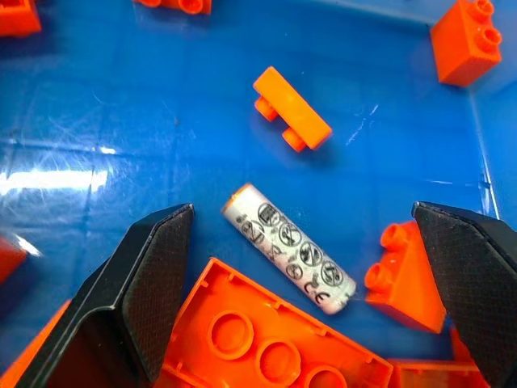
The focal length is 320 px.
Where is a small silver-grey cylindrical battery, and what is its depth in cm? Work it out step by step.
Location: (287, 258)
Edges: (233, 195), (347, 303)
Size in pixels = √((347 − 233)² + (303 − 195)²) = 157 px
Actual size ≈ 5.0 cm
Distance = focal length × actual size / size in pixels = 320 × 5.0 / 157 = 10.2 cm
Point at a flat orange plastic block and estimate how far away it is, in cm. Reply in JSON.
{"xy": [266, 339], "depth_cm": 9.4}
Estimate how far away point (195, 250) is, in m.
0.105
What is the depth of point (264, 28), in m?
0.137
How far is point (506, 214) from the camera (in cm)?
12.6
